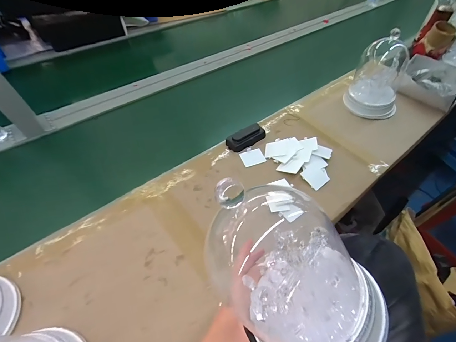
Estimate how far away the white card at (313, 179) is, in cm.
56.9
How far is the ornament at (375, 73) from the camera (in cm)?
68.8
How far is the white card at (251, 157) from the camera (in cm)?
60.5
